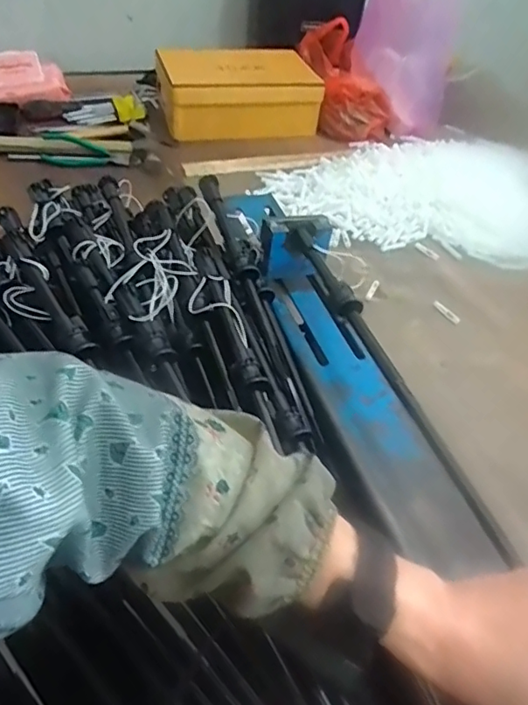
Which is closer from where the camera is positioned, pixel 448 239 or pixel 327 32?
pixel 448 239

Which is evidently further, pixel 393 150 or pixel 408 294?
pixel 393 150

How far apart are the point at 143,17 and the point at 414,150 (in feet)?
2.717

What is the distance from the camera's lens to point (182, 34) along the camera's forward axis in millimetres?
1427

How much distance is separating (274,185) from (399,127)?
15.29 inches

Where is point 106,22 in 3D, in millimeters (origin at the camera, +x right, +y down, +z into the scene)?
(-389, -813, 1345)

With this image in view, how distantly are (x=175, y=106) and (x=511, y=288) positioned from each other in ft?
2.136

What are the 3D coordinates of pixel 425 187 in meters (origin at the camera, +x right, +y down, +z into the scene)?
(0.265, -0.271, 0.897)

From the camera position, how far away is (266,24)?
3.720ft

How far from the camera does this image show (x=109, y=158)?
899 millimetres

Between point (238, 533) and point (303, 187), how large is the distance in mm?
734

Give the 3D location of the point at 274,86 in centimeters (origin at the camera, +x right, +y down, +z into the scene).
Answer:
(2.0, -49.1, 100.7)

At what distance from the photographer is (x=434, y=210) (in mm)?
869

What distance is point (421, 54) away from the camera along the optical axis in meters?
1.040

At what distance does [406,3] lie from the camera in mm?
1003

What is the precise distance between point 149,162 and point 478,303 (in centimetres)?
57.4

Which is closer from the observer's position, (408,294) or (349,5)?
(408,294)

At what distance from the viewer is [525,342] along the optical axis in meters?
0.762

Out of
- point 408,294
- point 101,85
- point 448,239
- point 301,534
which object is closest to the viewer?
point 301,534

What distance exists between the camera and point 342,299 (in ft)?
1.867

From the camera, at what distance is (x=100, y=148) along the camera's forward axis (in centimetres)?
89.6

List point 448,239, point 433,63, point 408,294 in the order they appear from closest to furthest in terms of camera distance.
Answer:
point 408,294 → point 448,239 → point 433,63

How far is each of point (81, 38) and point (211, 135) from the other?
1.913 feet
